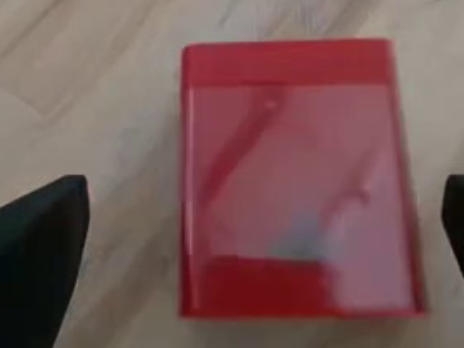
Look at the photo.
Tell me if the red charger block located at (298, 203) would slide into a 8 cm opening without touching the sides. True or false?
true
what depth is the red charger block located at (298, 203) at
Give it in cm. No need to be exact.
approx. 10 cm
